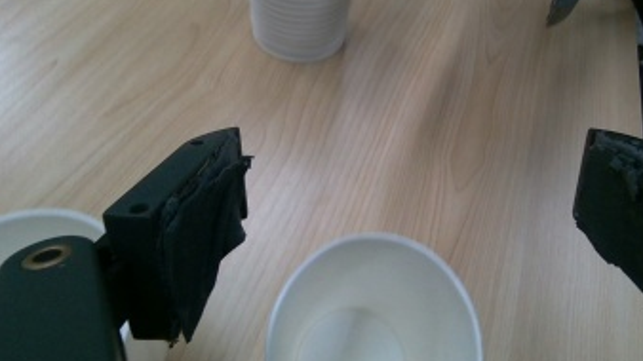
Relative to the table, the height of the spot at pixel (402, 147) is 0.0cm.
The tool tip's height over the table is 12.9cm.
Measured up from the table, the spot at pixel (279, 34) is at 2.3cm.
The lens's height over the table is 22.4cm.
